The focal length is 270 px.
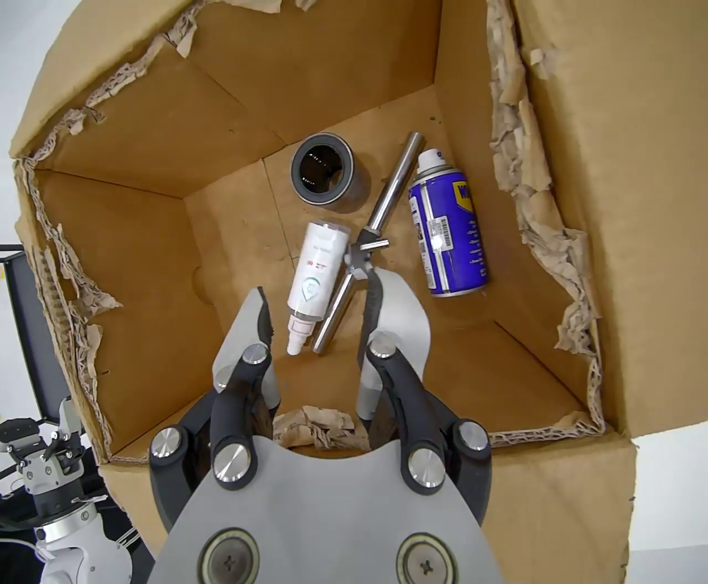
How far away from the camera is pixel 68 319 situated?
0.600ft

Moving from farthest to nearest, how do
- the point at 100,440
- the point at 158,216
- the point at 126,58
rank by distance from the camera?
1. the point at 158,216
2. the point at 100,440
3. the point at 126,58

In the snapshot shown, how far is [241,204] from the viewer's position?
29.1 centimetres

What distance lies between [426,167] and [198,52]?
166 millimetres

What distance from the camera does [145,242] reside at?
250 mm

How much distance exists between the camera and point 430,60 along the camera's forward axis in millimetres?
192

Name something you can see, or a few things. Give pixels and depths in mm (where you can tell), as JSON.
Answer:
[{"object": "metal rod", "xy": [387, 188], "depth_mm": 238}, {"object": "white bottle", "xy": [315, 271], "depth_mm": 236}, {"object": "black ring", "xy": [326, 174]}, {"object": "blue spray can", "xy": [449, 233], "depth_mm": 200}]

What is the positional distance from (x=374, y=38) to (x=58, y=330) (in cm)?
29.1

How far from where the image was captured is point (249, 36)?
13.6 cm

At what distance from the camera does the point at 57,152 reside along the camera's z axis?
0.170m

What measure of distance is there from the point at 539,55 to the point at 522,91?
12 mm

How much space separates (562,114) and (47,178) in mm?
307

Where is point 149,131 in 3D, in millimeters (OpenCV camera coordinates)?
(-135, -109, 186)

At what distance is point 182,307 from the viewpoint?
274 mm

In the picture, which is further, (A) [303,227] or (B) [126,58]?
(A) [303,227]

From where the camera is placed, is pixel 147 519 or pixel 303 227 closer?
pixel 147 519

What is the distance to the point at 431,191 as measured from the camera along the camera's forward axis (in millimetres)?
199

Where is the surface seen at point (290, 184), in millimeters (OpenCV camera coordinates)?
(-49, -101, 274)
